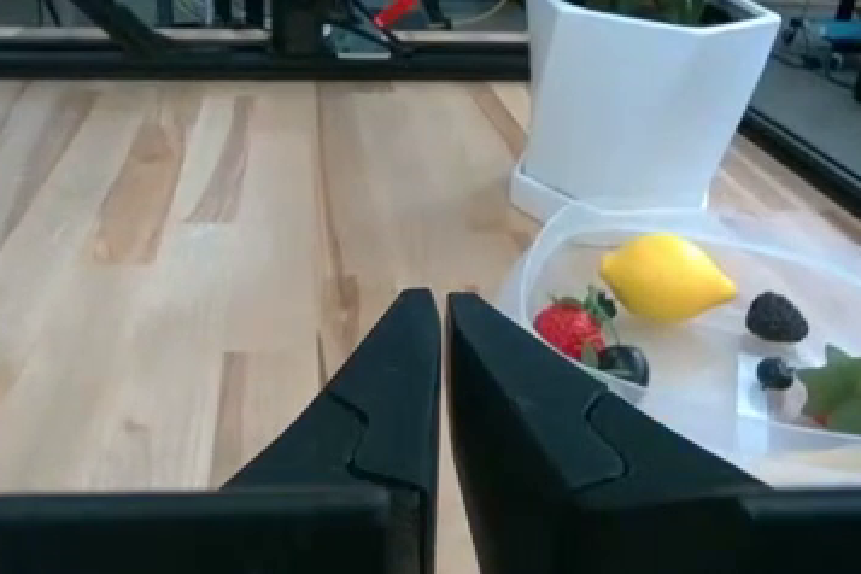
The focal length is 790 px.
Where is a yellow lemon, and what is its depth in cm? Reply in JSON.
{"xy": [664, 278], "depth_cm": 38.7}
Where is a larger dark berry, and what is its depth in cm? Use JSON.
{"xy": [777, 321], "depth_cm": 37.3}
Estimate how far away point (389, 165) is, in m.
0.565
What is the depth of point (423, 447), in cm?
6.5
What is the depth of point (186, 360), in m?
0.360
